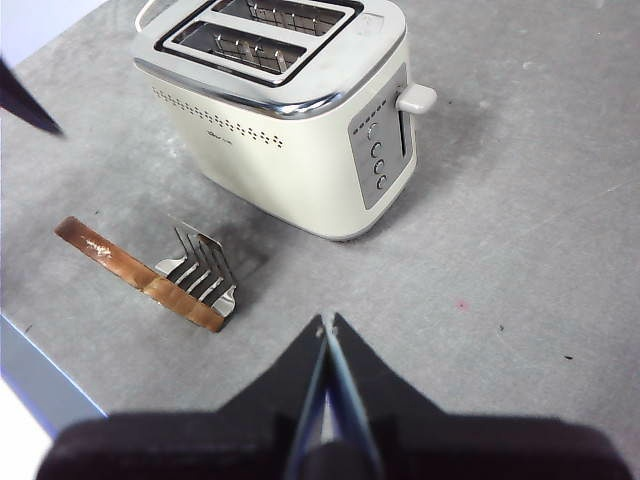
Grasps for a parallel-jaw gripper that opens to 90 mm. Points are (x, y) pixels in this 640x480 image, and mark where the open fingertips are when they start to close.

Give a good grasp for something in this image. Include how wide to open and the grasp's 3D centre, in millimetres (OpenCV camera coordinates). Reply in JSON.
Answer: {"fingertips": [[98, 286], [129, 238]], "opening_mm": 44, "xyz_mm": [-164, 18, 348]}

